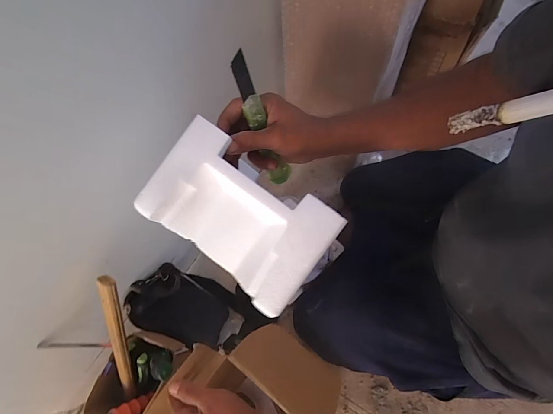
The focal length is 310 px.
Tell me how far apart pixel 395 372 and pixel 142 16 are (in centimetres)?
77.2

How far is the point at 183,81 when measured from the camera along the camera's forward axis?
770 millimetres

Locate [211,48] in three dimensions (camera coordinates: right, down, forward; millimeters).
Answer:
(-145, -354, 699)

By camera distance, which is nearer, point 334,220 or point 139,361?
point 334,220

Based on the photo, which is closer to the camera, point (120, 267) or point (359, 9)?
point (359, 9)

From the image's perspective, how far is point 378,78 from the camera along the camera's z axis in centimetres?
60.7

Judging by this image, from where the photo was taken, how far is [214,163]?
1.084ft

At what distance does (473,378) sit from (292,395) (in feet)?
0.898

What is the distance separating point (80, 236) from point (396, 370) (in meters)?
0.566

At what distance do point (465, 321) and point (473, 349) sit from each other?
6.5cm

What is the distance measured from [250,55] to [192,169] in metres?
0.498

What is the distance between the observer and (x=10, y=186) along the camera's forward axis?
466 mm

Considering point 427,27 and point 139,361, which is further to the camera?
point 427,27

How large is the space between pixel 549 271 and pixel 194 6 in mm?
649

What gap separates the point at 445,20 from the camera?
66.9cm

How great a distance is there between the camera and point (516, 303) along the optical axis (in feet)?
0.881

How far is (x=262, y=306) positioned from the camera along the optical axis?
1.017ft

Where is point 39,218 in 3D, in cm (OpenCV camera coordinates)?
(-36.9, 1.9, 48.9)

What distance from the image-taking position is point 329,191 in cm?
88.7

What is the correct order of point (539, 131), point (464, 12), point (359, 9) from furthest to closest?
point (464, 12), point (359, 9), point (539, 131)

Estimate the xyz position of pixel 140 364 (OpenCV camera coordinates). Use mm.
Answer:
(-244, 283, 563)

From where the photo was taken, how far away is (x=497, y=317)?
322 mm

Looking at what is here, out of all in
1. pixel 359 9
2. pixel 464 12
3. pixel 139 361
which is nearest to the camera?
pixel 359 9
